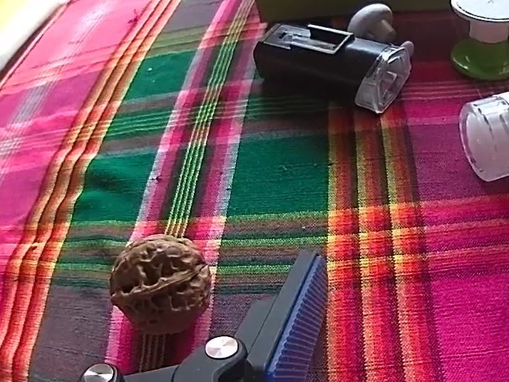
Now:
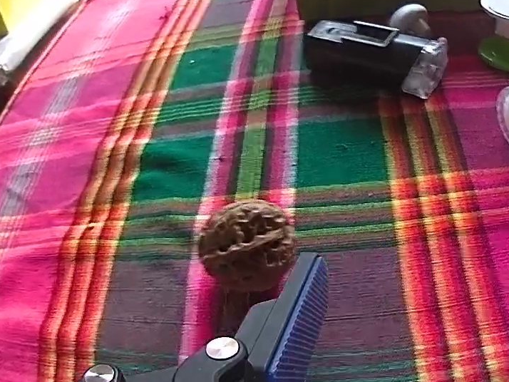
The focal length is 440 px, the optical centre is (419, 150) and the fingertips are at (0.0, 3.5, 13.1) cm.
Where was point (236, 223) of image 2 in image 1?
[138, 263]
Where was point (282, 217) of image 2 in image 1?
[192, 257]
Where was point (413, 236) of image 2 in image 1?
[346, 281]
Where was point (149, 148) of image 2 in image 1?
[94, 165]
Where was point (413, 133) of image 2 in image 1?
[362, 154]
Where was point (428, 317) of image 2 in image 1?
[351, 380]
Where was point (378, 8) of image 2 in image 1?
[347, 8]
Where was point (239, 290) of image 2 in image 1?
[148, 332]
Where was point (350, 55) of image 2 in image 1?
[300, 64]
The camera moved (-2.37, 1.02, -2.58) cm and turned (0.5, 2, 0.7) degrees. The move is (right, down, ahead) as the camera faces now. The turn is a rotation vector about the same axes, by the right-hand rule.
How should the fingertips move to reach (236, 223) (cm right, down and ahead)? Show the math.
Same point in image 1: (138, 263)
Lens distortion: too large to triangulate
Depth ≈ 12.0 cm
Right of the camera ≈ -5.4 cm
Down from the camera ≈ 2.1 cm
From the fingertips = (right, down, depth) - fingertips = (-5.4, 2.1, 12.0) - (0.0, 3.5, 13.1) = (-5.4, -1.4, -1.1) cm
Between the fingers? no
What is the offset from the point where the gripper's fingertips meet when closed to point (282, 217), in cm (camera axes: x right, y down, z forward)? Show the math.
Same point in image 1: (192, 257)
Lens distortion: too large to triangulate
Depth ≈ 13.1 cm
Right of the camera ≈ -4.2 cm
Down from the camera ≈ 2.1 cm
From the fingertips = (right, down, depth) - fingertips = (-4.2, 2.1, 13.1) - (0.0, 3.5, 13.1) = (-4.2, -1.4, 0.0) cm
Between the fingers? maybe
